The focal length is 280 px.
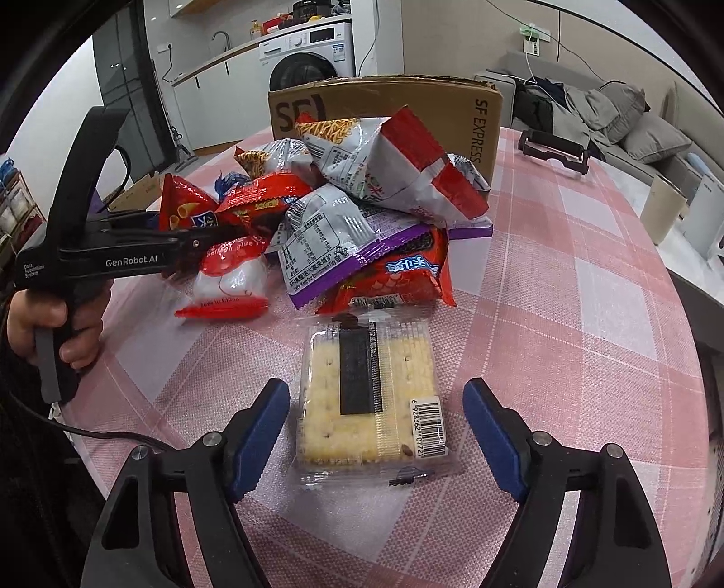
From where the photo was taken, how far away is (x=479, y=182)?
18.7 cm

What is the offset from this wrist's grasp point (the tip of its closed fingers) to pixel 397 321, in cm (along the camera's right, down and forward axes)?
(1.0, -3.2, 1.4)

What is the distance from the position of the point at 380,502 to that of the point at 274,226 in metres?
0.179

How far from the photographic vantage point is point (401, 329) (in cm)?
13.7

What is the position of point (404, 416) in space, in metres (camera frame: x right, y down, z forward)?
(0.012, 0.043, 0.110)

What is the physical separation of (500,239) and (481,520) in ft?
0.636

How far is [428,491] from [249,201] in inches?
7.60

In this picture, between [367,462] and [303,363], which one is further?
[303,363]

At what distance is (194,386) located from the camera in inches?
5.50

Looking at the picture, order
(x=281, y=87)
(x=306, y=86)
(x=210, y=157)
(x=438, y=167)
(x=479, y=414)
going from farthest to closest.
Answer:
(x=210, y=157) > (x=281, y=87) > (x=306, y=86) > (x=438, y=167) > (x=479, y=414)

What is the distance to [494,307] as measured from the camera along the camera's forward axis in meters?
0.161

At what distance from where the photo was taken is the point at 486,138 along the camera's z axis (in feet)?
0.553

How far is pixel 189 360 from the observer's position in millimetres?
151

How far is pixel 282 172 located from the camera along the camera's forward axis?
0.169m

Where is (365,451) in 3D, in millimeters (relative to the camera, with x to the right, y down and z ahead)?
(-4, 56, 103)

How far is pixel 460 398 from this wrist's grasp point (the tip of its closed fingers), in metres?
0.042

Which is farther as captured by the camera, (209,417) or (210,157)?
(210,157)

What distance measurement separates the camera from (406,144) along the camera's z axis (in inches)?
4.21

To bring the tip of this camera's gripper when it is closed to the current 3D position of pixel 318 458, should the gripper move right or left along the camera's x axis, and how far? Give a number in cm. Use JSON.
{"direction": "left", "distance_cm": 2.5}

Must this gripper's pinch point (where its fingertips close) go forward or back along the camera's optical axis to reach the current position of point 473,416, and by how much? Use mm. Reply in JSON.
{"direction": "back", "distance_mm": 32}

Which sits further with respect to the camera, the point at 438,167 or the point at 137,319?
the point at 137,319

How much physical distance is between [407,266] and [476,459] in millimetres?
102

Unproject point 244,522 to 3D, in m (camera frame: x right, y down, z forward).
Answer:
(-0.063, 0.101, 0.093)

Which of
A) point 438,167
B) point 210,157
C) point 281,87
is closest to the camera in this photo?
point 438,167

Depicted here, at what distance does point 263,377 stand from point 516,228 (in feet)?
0.736

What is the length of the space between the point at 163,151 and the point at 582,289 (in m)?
3.312

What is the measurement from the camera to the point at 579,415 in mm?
114
